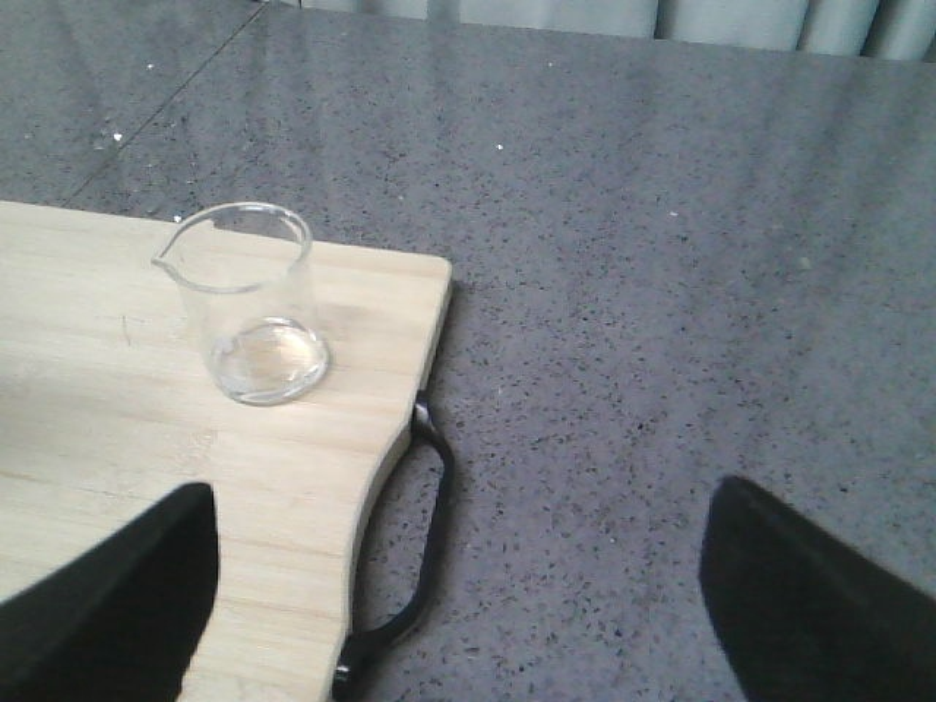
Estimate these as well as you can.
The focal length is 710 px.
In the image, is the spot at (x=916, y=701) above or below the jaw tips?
below

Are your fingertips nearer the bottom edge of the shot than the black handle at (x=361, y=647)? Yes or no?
no

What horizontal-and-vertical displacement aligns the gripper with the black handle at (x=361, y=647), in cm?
left: 3 centimeters and down: 9 centimeters

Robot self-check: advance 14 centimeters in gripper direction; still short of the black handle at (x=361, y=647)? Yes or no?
no

